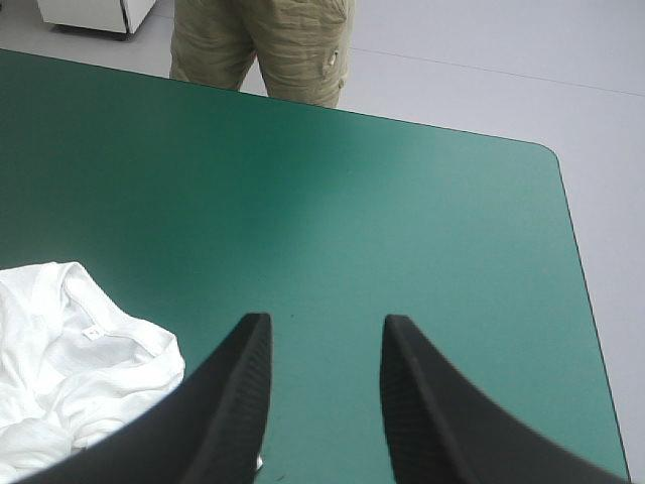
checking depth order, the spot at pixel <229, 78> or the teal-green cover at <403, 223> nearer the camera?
The teal-green cover at <403, 223>.
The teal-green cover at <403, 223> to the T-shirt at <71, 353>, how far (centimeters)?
40.3 centimeters
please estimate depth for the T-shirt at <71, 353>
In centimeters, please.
Approximately 48.1 centimeters.
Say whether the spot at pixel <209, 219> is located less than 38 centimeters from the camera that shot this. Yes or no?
No.
